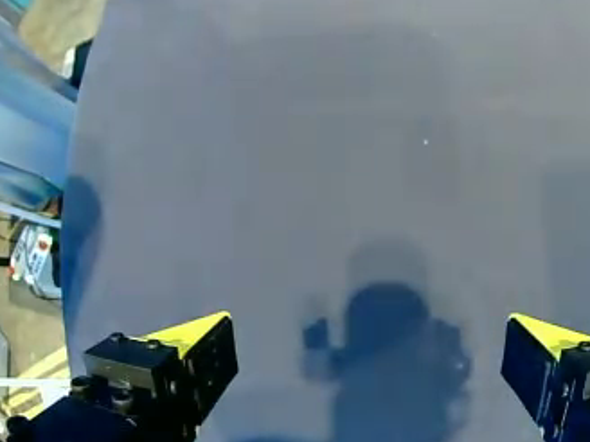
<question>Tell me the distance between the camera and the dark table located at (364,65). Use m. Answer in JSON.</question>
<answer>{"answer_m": 0.321}</answer>
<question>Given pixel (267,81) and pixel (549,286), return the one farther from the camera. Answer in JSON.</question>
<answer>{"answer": "pixel (267,81)"}</answer>
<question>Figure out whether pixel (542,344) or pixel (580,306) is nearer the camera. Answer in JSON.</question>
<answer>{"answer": "pixel (542,344)"}</answer>
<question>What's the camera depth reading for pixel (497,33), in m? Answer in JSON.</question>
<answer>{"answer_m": 0.293}</answer>
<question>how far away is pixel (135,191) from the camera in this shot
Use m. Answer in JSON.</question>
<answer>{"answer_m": 0.365}</answer>
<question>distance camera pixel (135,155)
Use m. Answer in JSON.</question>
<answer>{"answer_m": 0.370}</answer>
